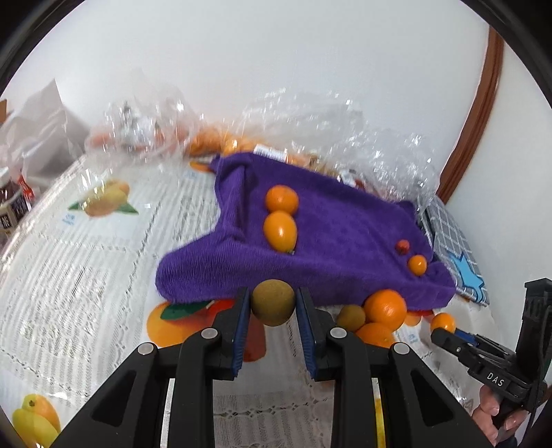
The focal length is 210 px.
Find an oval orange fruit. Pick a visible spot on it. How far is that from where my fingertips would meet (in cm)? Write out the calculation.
Where the fingertips would meet: pixel (272, 294), depth: about 13.1 cm
Oval orange fruit: pixel (278, 227), depth: about 19.6 cm
Forward = object depth - fingertip depth = 19.6 - 13.1 = 6.5 cm
Right of the fingertips: about 0.6 cm
Down from the fingertips: about -4.5 cm
Straight-line distance = sqrt(forward^2 + right^2 + down^2) = sqrt(6.5^2 + 0.6^2 + (-4.5)^2) = 7.9 cm
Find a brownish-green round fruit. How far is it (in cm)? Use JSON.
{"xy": [273, 297], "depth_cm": 10.9}
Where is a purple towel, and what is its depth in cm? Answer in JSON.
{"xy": [345, 257], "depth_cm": 23.8}
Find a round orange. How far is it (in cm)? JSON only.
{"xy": [384, 307], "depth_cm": 15.7}
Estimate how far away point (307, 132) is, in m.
0.38
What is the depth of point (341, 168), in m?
0.38
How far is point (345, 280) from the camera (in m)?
0.17
